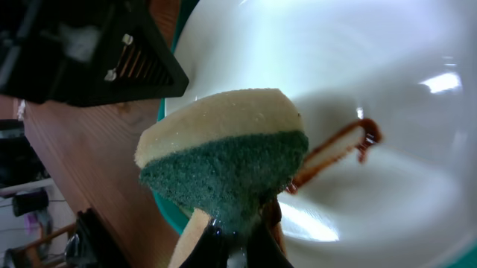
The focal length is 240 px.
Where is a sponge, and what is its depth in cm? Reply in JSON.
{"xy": [220, 152], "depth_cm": 7.5}
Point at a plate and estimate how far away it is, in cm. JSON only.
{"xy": [371, 59], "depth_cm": 12.7}
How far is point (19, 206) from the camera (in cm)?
278.2
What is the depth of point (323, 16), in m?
0.139
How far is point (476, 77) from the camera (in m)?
0.104
